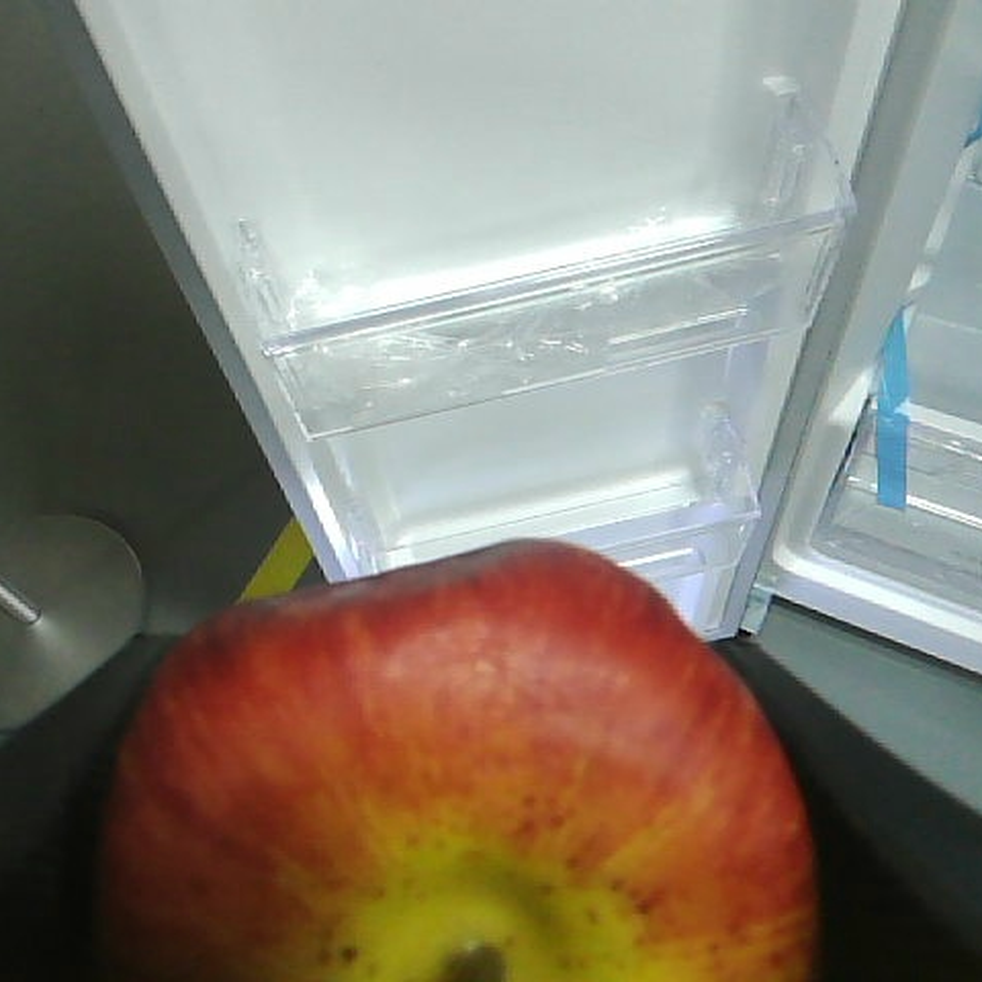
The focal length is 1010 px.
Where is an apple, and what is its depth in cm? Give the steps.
Location: (477, 766)
Endpoints: (117, 762), (786, 762)
Apparent size = 786 − 117 = 669 px
Actual size ≈ 5.8 cm
Depth = focal length × actual size ÷ apparent size = 1010 × 5.8 ÷ 669 = 8.8 cm
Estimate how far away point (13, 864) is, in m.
0.070
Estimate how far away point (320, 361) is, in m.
0.459
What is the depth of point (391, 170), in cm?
47.9
